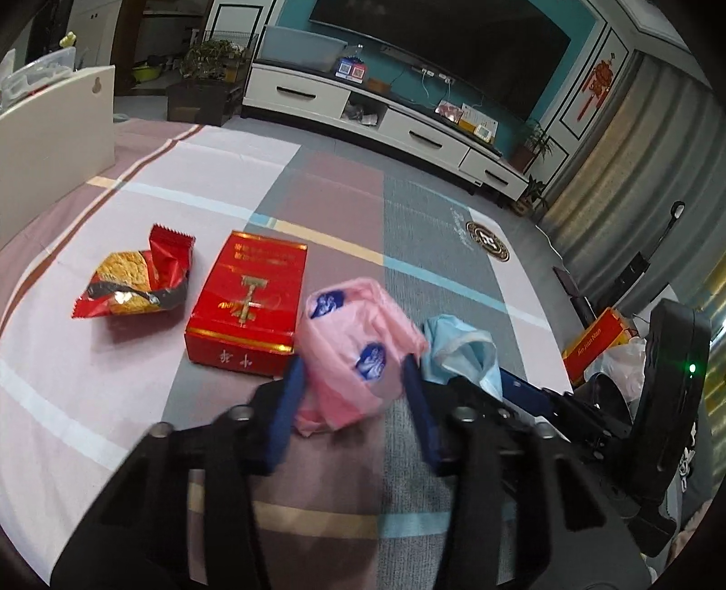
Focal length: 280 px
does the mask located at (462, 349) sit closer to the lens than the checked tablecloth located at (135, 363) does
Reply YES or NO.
NO
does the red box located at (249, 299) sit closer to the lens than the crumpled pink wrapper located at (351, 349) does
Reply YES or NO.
NO
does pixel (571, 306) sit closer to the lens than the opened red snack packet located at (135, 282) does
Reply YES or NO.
NO
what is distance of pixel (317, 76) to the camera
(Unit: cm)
Looking through the camera, pixel (317, 76) is about 120.2 cm away.
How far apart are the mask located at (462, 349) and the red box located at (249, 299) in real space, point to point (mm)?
The straight-line distance between the mask located at (462, 349) and the red box located at (249, 299) is 132 mm.
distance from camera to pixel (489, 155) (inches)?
From the lens, pixel (489, 155) is about 61.5 in away.
